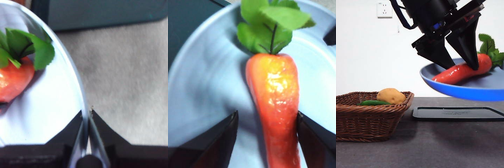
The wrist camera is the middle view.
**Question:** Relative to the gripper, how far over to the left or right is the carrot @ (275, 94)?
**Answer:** 0.6 centimetres right

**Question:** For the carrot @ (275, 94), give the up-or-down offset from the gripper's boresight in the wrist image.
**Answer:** 2.3 centimetres up

